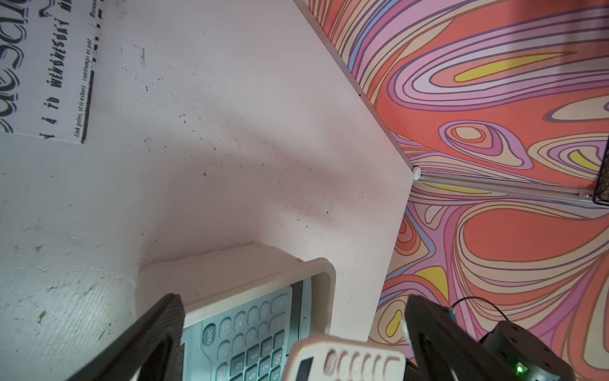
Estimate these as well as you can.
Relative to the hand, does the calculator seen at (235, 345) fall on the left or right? left
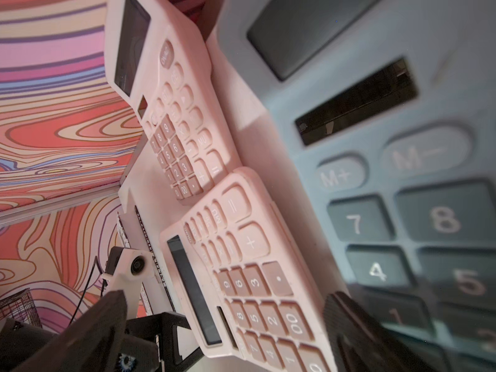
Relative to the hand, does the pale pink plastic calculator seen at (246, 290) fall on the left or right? right
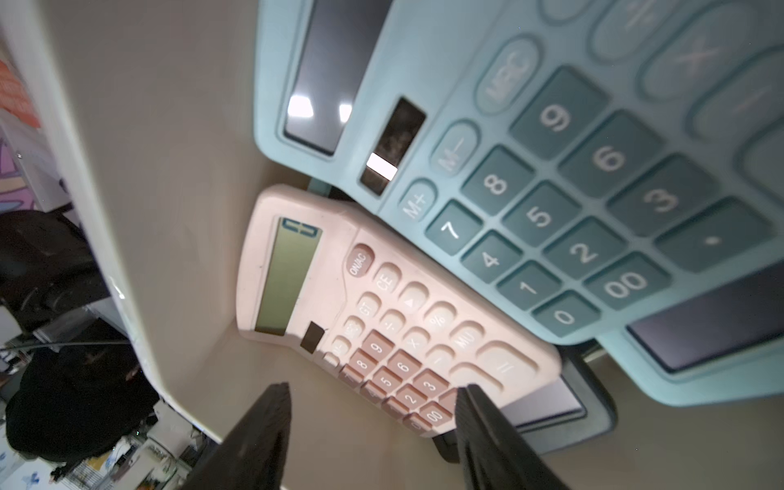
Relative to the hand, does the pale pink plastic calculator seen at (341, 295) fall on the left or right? left
